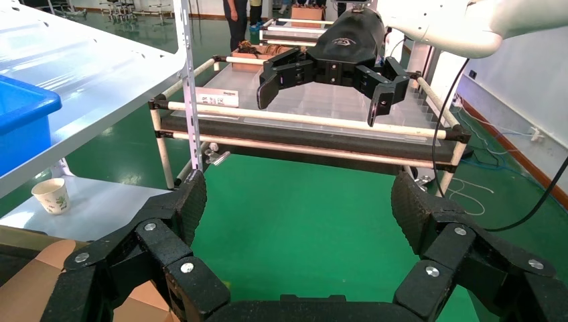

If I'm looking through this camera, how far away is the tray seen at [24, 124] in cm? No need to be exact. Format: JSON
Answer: {"result_cm": 33}
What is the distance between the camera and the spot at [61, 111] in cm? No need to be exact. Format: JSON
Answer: {"result_cm": 49}
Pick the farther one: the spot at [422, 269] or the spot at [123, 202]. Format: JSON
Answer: {"result": "spot at [123, 202]"}
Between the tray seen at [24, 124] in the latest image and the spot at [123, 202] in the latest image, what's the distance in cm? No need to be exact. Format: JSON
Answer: {"result_cm": 77}
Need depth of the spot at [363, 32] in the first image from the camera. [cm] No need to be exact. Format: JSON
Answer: {"result_cm": 39}
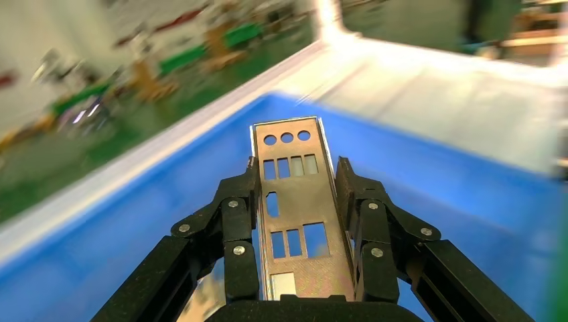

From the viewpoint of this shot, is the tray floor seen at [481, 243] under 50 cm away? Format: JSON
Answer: {"result": true}
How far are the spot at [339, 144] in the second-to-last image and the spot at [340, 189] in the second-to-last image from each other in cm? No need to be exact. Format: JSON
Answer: {"result_cm": 36}
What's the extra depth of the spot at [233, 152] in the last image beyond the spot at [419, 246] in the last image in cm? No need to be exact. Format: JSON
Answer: {"result_cm": 33}
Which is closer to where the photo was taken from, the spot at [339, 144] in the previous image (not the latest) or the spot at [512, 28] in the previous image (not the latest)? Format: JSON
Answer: {"result": "spot at [512, 28] in the previous image (not the latest)"}
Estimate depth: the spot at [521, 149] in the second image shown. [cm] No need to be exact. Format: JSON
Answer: {"result_cm": 42}
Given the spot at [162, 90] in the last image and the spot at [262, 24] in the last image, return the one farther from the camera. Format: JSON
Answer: {"result": "spot at [262, 24] in the last image"}
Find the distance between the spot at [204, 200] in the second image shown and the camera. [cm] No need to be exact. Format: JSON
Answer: {"result_cm": 41}
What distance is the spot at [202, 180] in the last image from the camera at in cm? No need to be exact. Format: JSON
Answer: {"result_cm": 40}
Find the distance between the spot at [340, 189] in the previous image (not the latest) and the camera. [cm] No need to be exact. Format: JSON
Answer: {"result_cm": 80}
